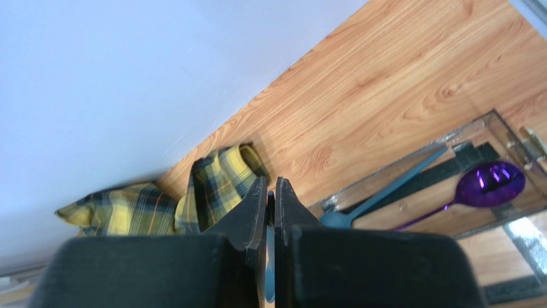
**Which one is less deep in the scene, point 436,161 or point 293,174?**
Looks like point 436,161.

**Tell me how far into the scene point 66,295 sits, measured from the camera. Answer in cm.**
3.0 centimetres.

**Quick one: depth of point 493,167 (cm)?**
25.0 centimetres from the camera.

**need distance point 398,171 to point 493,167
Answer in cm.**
Approximately 8.6 centimetres.

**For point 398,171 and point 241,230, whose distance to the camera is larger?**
I'd go with point 398,171.

